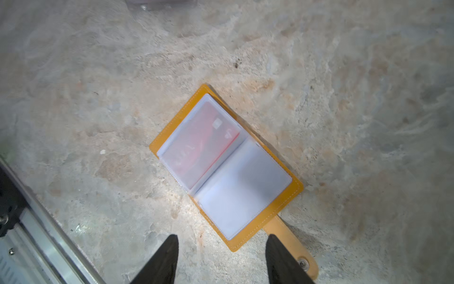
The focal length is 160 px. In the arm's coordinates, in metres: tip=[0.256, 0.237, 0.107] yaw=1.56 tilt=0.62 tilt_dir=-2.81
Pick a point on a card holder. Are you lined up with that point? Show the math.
Card holder: pixel (265, 222)
Going straight down, the gripper lands at: (235, 210)
Error right in the image ≈ 0.032 m
Error up in the image ≈ -0.011 m
Image right, in the arm's axes = (cos(yaw), sin(yaw)) = (cos(1.56), sin(1.56)) = (0.011, 1.000)
Image up, in the arm's axes = (-sin(yaw), cos(yaw)) = (-1.000, 0.011)
Move = error right × image right + error up × image up = 0.032 × (0.011, 1.000) + (-0.011) × (-1.000, 0.011) = (0.011, 0.032) m
Target = tip + move = (0.256, 0.237) + (0.011, 0.032) = (0.267, 0.269) m
Length of the move = √(0.011² + 0.032²) = 0.034 m
Lined up (within 0.02 m)? 0.034 ≥ 0.02, so no
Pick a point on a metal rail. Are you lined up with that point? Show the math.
Metal rail: pixel (37, 221)
Going straight down, the gripper lands at: (235, 210)
Error right in the image ≈ -0.321 m
Error up in the image ≈ -0.031 m
Image right, in the arm's axes = (cos(yaw), sin(yaw)) = (cos(1.56), sin(1.56)) = (0.011, 1.000)
Image up, in the arm's axes = (-sin(yaw), cos(yaw)) = (-1.000, 0.011)
Move = error right × image right + error up × image up = -0.321 × (0.011, 1.000) + (-0.031) × (-1.000, 0.011) = (0.027, -0.321) m
Target = tip + move = (0.256, 0.237) + (0.027, -0.321) = (0.283, -0.084) m
Length of the move = √(0.027² + (-0.321)²) = 0.322 m
Lined up (within 0.02 m)? 0.322 ≥ 0.02, so no
